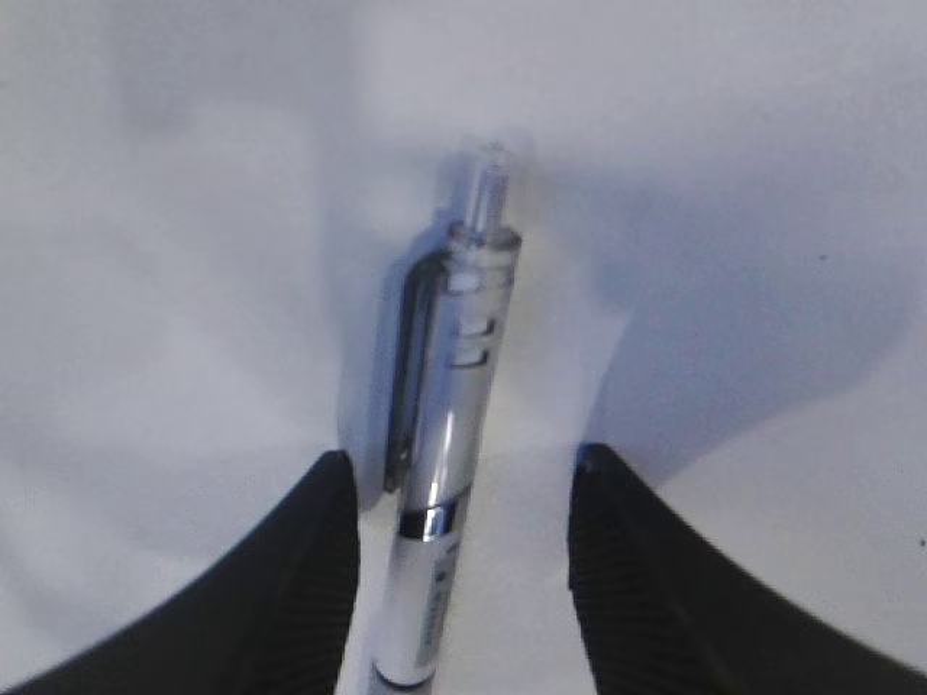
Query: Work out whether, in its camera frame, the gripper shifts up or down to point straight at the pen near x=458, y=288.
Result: up
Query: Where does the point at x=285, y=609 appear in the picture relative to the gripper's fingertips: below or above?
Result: below
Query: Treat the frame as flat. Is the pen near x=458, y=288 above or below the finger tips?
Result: above
